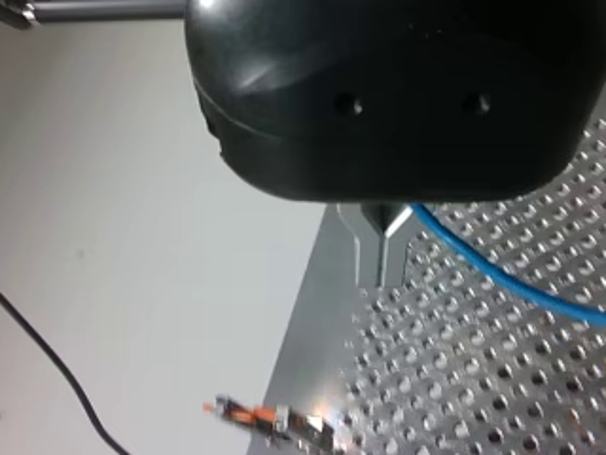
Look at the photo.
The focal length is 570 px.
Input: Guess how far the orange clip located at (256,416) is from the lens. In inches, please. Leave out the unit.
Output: 8.6
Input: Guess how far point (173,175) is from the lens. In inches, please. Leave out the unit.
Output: 21.6
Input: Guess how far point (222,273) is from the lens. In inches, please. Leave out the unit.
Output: 18.5
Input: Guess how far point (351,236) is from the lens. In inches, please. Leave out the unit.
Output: 17.2
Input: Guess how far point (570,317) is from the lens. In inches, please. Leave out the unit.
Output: 13.9
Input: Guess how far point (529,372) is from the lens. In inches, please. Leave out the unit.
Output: 13.6
